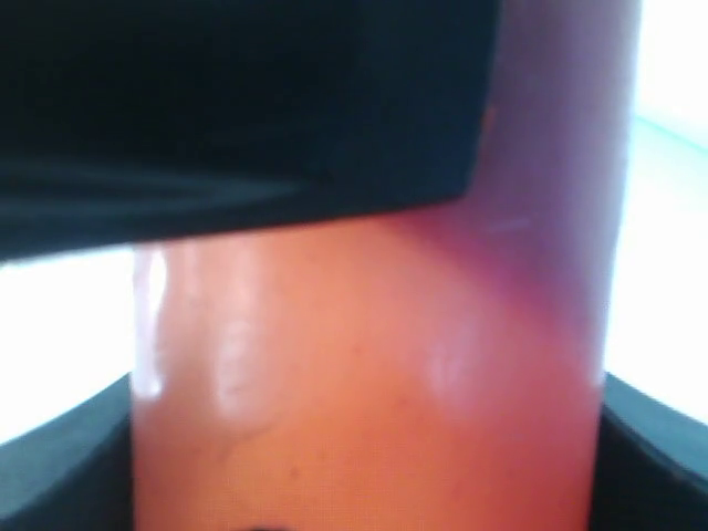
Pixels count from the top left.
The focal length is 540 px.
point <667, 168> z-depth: 42.7 cm
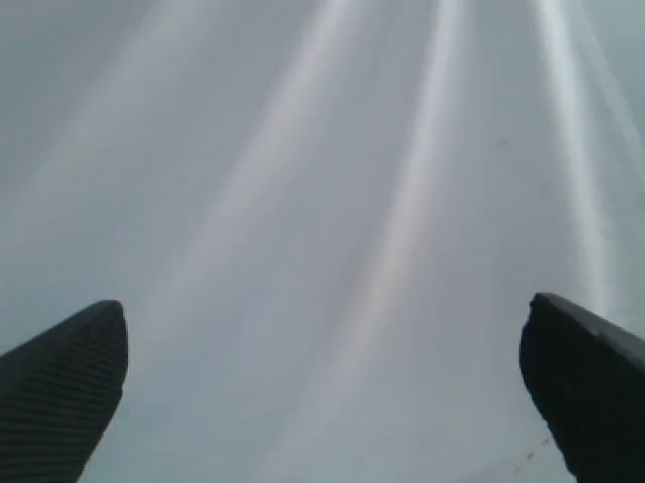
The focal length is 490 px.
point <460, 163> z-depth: 49.6 cm
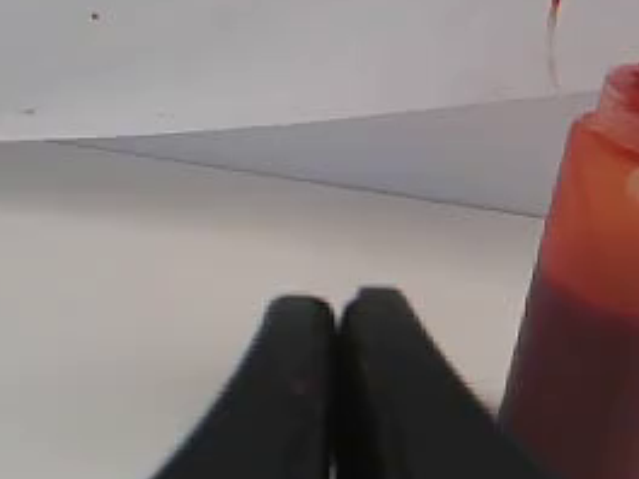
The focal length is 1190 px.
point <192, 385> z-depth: 51.6 cm
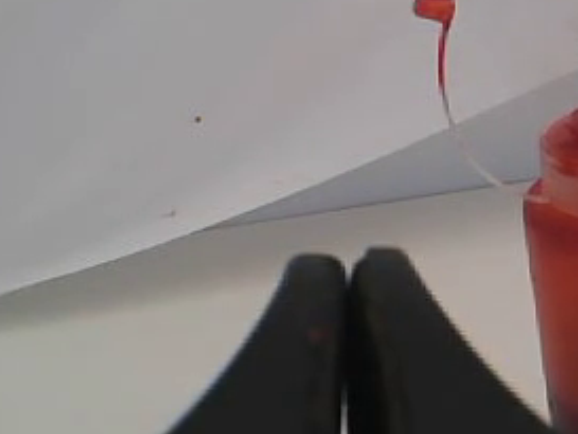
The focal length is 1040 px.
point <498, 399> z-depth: 8.6 cm
